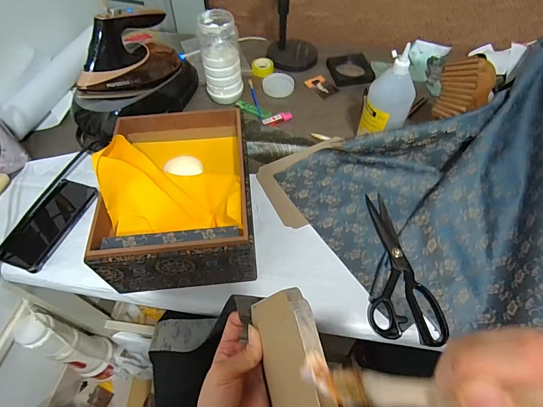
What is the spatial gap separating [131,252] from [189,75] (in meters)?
0.482

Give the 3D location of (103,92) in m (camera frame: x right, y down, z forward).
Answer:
(-0.293, -0.194, 0.573)

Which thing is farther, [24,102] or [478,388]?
[24,102]

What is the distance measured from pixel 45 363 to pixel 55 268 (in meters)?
0.589

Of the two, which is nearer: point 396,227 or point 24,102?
point 396,227

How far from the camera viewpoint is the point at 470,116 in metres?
0.562

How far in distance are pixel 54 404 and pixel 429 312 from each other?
111.8cm

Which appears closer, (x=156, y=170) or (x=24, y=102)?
(x=156, y=170)

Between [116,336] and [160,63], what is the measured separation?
808mm

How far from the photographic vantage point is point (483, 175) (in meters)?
0.537

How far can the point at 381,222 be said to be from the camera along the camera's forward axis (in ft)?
1.787

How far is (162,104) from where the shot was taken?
2.240 ft

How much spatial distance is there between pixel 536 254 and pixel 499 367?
0.423m

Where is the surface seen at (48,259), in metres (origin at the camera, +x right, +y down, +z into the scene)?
(-0.353, 0.089, 0.521)

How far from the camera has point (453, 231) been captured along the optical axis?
0.517 m

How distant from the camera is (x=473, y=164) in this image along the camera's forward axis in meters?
0.543

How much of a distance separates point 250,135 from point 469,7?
594mm

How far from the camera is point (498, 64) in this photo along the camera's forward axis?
0.733m

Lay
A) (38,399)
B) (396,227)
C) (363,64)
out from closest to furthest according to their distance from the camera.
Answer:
(396,227)
(363,64)
(38,399)

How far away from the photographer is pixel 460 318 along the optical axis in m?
0.462

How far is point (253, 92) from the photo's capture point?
742 millimetres

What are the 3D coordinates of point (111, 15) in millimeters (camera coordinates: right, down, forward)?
(-269, -317, 554)

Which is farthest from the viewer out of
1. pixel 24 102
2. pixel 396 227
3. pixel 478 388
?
pixel 24 102
